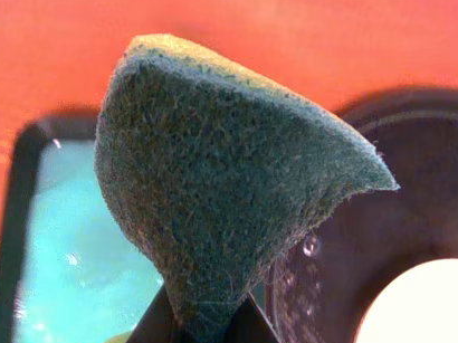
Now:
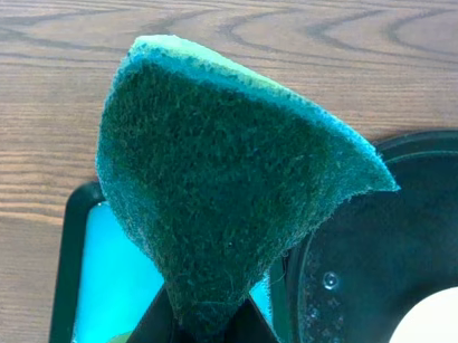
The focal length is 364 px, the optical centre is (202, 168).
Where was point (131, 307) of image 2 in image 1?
[87, 264]
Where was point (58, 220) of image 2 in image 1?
[3, 158]
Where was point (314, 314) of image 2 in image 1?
[290, 279]
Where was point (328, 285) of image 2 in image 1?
[309, 250]
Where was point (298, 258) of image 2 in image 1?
hidden
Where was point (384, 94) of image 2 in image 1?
[390, 42]
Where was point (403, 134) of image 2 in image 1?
[405, 90]
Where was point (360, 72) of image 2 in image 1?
[366, 13]
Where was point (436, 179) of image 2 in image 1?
[433, 143]
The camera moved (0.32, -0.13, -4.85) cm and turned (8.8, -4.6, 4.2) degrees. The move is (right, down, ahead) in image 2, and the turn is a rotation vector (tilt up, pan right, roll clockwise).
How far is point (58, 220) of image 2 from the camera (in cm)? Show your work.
In image 1: (3, 158)
Lens distortion: small
Corrected for the turn = (3, 158) rotated by (-8.8, 4.6, -4.2) degrees = (39, 227)
Disparity in x = 39 − 58 = -19 px
Pixels from centre = 39 − 202 = -163 px
Depth = (focal length × move right − pixels from centre × move ahead) / disparity = (364 × 0.32 − (-163) × (-4.85)) / (-19) = (116.48 − 790.55) / (-19) = -674.07 / (-19) = 35.5 cm
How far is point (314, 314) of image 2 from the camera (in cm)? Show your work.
In image 1: (290, 279)
Lens distortion: small
Corrected for the turn = (290, 279) rotated by (-8.8, 4.6, -4.2) degrees = (339, 339)
Disparity in x = 339 − 314 = 25 px
Pixels from centre = 339 − 202 = 137 px
Depth = (focal length × move right − pixels from centre × move ahead) / disparity = (364 × 0.32 − 137 × (-4.85)) / 25 = (116.48 − (-664.45)) / 25 = 780.93 / 25 = 31.2 cm
